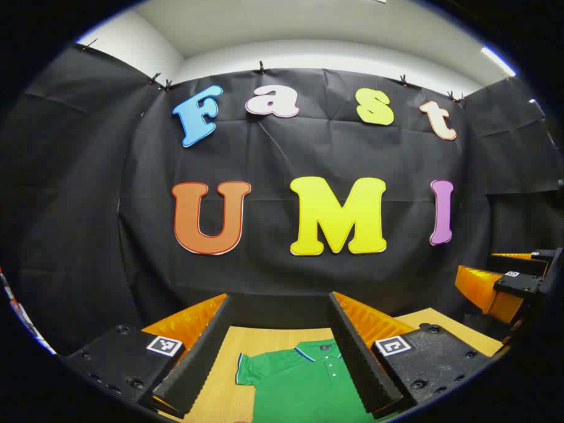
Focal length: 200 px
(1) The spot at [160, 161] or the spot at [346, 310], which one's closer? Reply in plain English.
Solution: The spot at [346, 310] sits closer.
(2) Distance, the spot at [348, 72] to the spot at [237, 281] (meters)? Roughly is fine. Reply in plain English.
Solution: Roughly 1.20 m.
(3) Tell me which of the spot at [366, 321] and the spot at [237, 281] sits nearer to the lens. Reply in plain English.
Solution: That's the spot at [366, 321].
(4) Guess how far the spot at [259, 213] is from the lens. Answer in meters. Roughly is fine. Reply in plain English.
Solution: 0.64 m from the camera.
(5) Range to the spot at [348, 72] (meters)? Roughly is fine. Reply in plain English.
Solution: I'd say 0.73 m.
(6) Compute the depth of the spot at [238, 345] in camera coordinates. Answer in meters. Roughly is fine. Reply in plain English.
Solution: 0.48 m.
